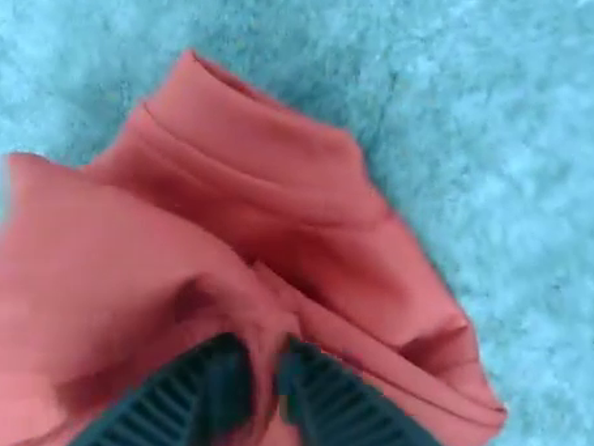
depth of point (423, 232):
17.1 cm
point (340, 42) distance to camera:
17.2 cm
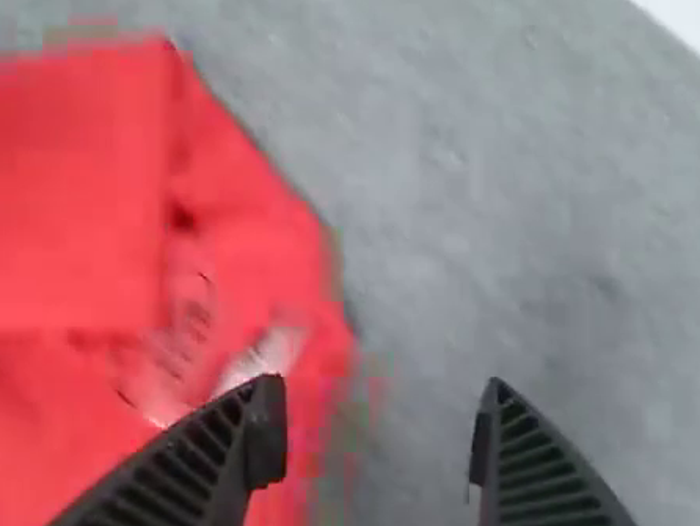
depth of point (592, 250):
21.5 cm
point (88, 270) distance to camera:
17.2 cm
